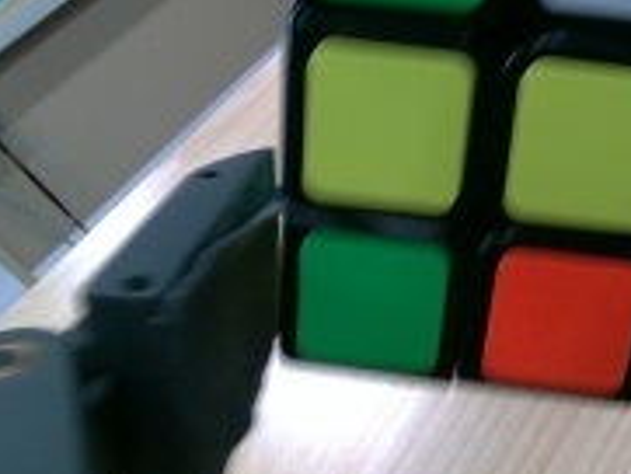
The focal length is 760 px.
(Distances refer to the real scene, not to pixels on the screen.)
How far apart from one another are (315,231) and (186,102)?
1.675 m

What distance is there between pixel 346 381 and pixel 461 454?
0.192 ft

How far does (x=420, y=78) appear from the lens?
0.076 meters

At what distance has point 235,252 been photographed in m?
0.080

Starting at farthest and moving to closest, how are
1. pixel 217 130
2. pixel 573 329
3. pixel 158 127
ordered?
pixel 158 127
pixel 217 130
pixel 573 329

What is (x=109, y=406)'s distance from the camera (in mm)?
72

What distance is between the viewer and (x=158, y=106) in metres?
1.673

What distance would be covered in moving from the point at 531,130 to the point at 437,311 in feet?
0.075

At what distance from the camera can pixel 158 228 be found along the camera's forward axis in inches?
3.26

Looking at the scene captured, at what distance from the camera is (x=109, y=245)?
46.9 centimetres

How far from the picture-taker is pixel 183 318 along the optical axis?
71mm

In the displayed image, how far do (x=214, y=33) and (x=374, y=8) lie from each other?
1716 millimetres

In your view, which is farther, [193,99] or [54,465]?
[193,99]

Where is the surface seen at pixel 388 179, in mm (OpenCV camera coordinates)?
(8, -6, 81)

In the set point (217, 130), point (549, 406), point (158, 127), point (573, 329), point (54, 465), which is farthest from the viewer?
point (158, 127)

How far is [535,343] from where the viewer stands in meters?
0.082

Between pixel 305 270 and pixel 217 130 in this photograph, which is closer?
pixel 305 270

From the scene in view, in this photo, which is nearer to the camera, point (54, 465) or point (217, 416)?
point (54, 465)

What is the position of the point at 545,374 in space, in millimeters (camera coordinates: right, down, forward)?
(26, 16, 83)

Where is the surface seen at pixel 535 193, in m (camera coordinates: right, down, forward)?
(0.023, -0.005, 0.077)

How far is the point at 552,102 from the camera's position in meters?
0.074

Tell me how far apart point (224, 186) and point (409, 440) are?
0.144 meters

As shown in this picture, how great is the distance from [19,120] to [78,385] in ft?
5.131
